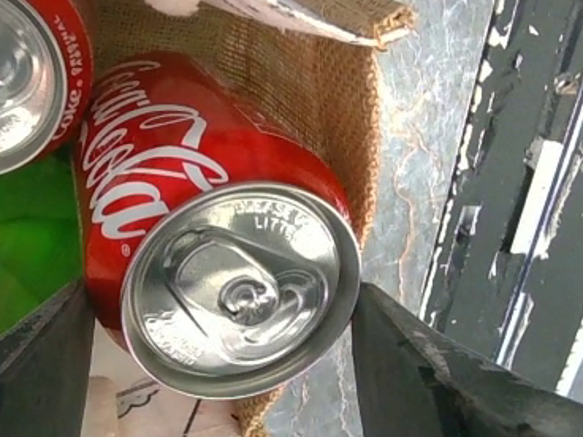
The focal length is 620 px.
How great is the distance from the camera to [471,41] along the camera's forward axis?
1.004 ft

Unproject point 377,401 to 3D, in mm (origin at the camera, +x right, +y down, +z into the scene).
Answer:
(16, 34, 118)

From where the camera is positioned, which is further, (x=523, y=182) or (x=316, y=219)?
(x=523, y=182)

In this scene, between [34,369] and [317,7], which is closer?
[34,369]

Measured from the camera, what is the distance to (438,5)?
29.3 centimetres

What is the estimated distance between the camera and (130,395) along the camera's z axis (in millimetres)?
190

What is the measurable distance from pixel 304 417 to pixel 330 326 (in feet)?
0.921

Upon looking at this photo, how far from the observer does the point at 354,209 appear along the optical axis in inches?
6.23

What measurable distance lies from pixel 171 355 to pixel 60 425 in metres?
0.029

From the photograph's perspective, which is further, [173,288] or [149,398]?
[149,398]

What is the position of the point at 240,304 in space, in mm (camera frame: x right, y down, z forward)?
(-11, 18, 130)

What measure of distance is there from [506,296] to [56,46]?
12.60 inches

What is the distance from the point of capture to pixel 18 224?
18.3 cm

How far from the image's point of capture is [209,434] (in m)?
0.178

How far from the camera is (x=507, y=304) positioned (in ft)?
1.294

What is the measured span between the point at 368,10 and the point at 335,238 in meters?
0.050

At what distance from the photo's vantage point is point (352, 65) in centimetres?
14.4

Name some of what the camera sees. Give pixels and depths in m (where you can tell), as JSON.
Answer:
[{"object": "canvas bag", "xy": [301, 70]}, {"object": "cola can", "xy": [190, 197], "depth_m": 0.122}]
